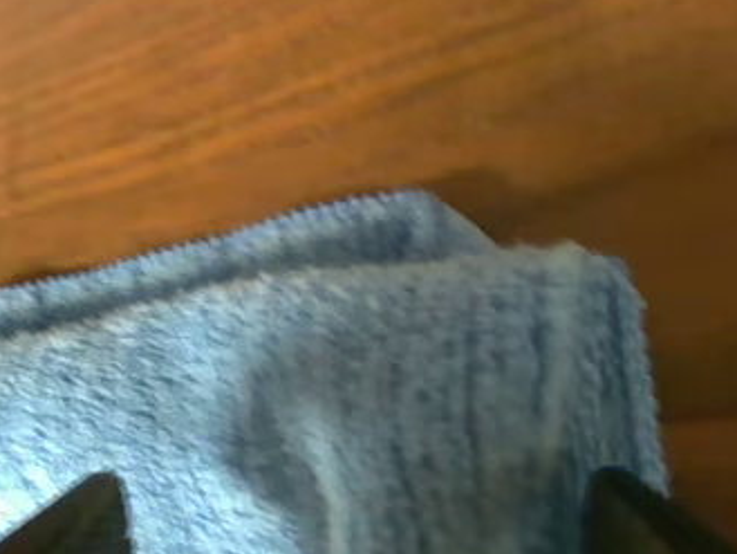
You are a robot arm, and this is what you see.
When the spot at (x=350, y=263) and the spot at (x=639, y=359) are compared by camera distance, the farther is the spot at (x=350, y=263).
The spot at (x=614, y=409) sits 9.8 centimeters from the camera.
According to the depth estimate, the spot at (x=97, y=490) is 8.6 centimeters from the camera.
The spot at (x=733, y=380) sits 10.6 centimeters from the camera.
